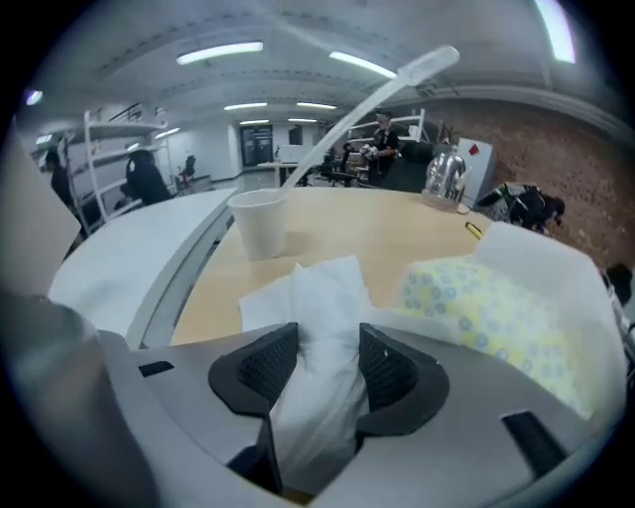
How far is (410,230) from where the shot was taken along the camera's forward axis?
267mm

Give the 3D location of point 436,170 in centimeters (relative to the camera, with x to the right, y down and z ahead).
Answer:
(41.4, -30.8, 43.5)

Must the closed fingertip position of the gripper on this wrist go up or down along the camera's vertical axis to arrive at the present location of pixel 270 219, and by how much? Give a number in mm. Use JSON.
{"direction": "up", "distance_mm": 90}

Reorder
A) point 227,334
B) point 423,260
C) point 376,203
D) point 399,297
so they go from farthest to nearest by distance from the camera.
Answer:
point 376,203 → point 423,260 → point 399,297 → point 227,334

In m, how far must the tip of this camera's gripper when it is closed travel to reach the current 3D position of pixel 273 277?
0.072

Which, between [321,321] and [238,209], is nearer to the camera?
[321,321]

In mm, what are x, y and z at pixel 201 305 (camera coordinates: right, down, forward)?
(-117, 50, 116)

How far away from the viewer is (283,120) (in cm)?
429.2

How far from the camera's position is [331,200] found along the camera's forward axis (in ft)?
1.299

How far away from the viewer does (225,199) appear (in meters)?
0.378

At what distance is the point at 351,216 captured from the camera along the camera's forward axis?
307 millimetres

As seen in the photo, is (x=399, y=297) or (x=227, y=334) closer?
(x=227, y=334)

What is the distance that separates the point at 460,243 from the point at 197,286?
0.422 meters

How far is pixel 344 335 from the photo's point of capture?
0.110m

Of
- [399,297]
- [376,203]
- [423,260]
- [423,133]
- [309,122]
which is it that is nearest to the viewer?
[399,297]

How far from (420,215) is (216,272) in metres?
0.442

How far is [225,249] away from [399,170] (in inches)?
51.95

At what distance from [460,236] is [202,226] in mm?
548

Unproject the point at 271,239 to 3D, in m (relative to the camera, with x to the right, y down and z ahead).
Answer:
(-0.062, -0.016, 0.171)

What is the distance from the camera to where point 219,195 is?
413mm

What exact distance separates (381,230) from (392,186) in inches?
41.20

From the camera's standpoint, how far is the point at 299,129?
11.224 ft

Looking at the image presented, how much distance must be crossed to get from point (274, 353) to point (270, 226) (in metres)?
0.126

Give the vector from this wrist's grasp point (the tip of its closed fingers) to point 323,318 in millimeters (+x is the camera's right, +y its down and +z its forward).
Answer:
(7, 2, 13)

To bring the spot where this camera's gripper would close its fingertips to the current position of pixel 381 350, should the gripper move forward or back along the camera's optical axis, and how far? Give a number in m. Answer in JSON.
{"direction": "back", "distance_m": 0.029}

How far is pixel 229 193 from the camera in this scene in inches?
16.62

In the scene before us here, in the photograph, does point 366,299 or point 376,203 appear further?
point 376,203
